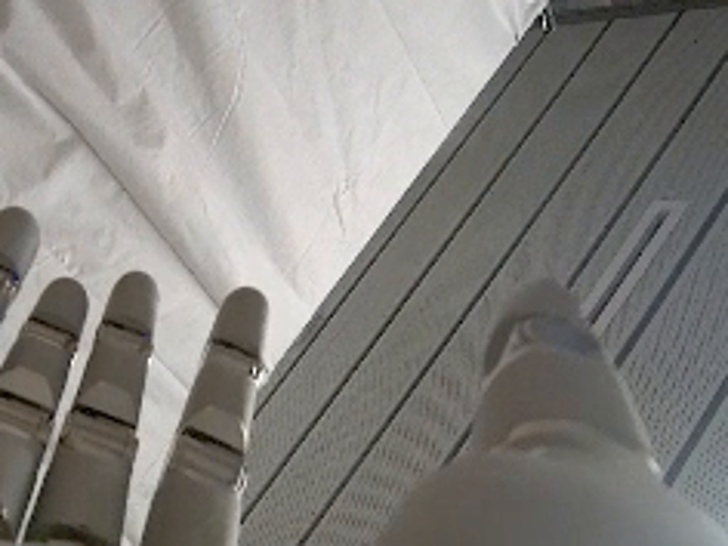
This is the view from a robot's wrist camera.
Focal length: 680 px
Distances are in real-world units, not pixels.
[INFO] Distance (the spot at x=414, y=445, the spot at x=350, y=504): 0.21 m
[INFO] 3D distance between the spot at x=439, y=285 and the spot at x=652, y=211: 0.52 m
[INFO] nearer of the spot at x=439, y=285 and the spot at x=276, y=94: The spot at x=276, y=94
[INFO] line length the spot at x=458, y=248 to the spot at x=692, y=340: 0.67 m
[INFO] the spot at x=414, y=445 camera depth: 1.76 m
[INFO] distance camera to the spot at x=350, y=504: 1.70 m
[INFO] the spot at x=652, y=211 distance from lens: 1.99 m
